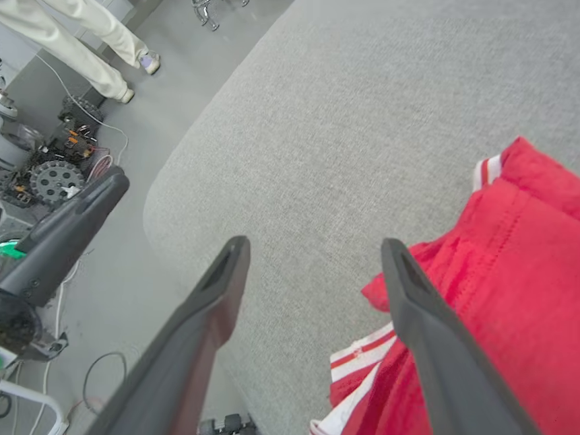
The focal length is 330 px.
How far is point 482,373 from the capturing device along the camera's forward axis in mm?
60

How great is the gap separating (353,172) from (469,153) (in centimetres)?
8.5

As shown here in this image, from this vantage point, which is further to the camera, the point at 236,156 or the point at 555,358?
the point at 236,156

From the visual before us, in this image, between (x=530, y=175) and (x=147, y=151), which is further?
(x=147, y=151)

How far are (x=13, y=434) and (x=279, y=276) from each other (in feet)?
5.184

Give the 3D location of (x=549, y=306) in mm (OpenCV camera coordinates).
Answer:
(104, 36, 126)

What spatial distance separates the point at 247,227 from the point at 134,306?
0.953 meters

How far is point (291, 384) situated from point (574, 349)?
170 millimetres

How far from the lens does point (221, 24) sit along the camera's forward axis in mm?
1747

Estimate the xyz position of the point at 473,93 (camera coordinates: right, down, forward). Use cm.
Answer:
(13.0, -8.7, 22.6)

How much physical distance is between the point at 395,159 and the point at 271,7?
5.147 ft

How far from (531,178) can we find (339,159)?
15.5 centimetres

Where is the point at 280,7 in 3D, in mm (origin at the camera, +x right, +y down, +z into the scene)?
(-41, -929, 1445)

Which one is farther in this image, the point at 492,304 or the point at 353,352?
the point at 353,352

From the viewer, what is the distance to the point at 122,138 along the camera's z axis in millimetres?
1838

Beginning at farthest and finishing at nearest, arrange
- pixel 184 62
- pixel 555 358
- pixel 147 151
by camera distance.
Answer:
pixel 184 62, pixel 147 151, pixel 555 358

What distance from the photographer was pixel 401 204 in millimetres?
224

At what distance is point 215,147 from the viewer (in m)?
0.418

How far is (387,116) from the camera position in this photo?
26.4 cm

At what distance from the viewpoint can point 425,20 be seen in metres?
0.291

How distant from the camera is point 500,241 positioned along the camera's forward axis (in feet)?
0.460

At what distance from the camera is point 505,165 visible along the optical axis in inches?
5.83

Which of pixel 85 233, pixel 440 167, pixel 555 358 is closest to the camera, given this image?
pixel 555 358
